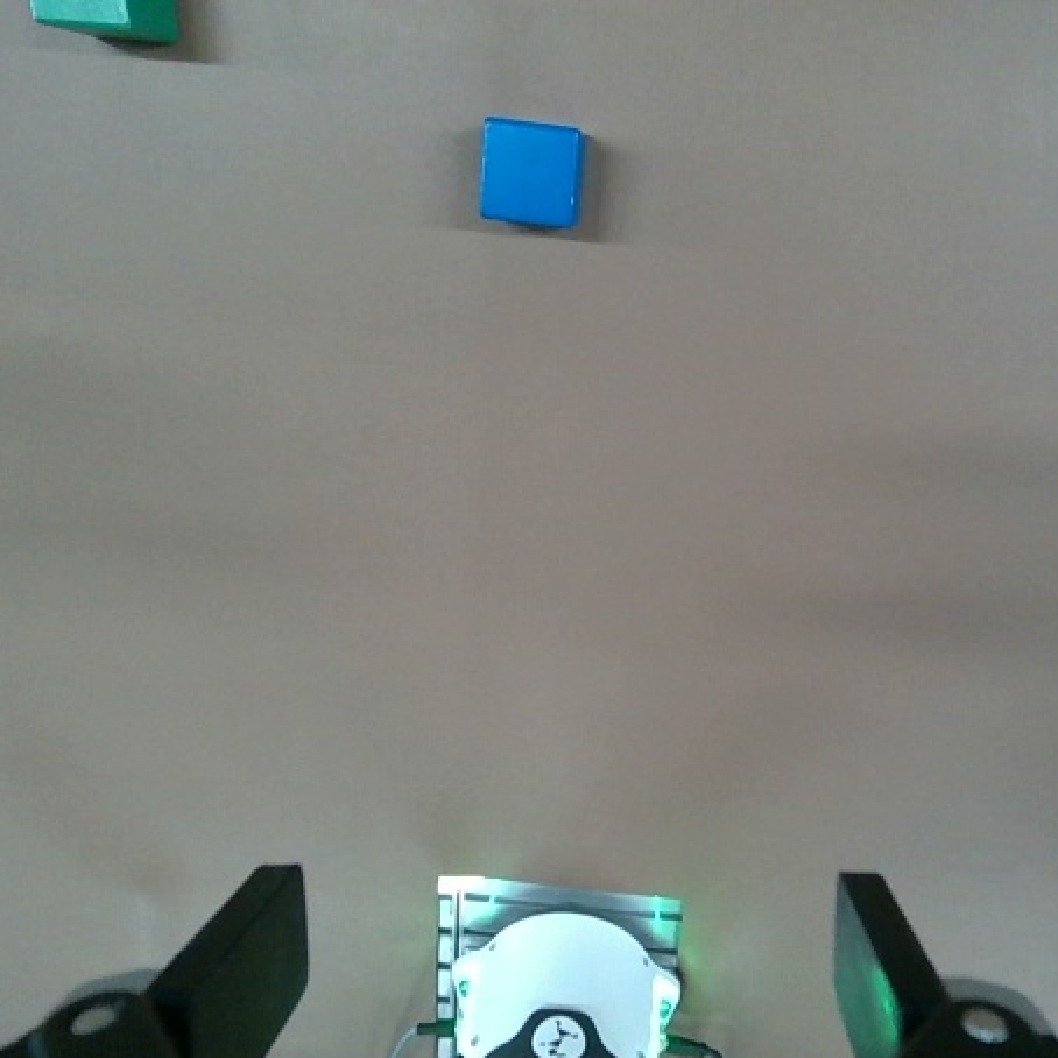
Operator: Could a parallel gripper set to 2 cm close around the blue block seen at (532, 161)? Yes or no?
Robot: no
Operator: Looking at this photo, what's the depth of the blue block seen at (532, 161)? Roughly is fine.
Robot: The depth is 47 cm.
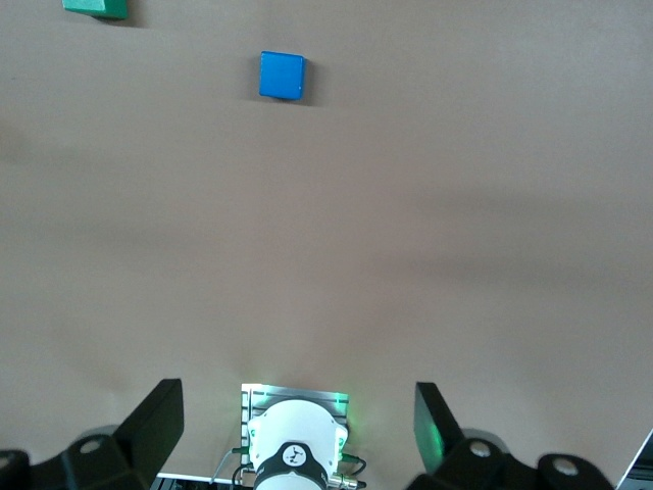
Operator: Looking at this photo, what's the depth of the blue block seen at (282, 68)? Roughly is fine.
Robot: The depth is 47 cm.
